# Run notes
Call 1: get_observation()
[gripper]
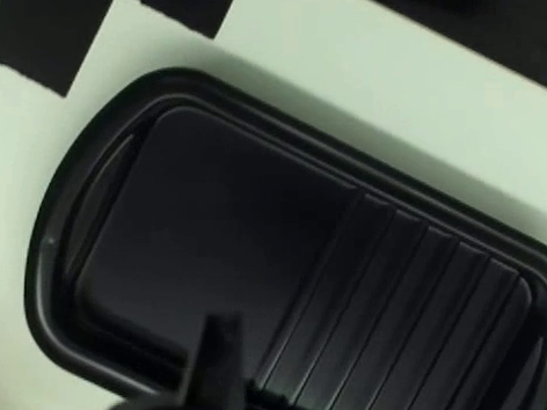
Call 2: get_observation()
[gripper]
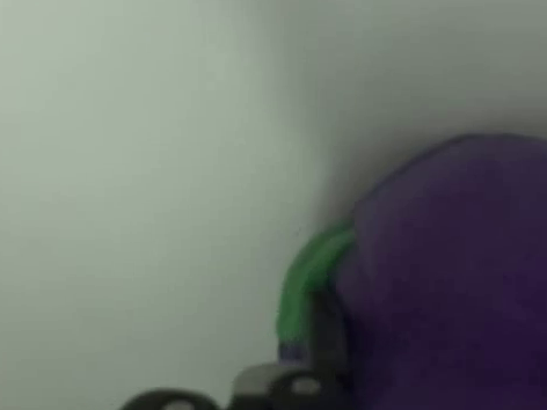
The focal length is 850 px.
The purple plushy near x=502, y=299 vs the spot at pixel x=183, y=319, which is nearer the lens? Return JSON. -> {"result": "purple plushy near x=502, y=299"}
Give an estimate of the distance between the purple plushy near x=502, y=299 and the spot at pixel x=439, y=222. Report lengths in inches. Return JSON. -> {"result_in": 0.7}
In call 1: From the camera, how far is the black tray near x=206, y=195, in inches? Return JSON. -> {"result_in": 16.3}
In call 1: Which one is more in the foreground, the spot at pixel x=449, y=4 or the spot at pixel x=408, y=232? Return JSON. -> {"result": "spot at pixel x=408, y=232"}
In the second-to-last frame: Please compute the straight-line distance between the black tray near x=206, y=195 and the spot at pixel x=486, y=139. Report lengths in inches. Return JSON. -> {"result_in": 5.5}
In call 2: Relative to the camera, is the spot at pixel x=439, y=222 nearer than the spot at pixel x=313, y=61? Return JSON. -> {"result": true}
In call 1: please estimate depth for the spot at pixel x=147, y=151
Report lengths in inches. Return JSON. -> {"result_in": 16.2}
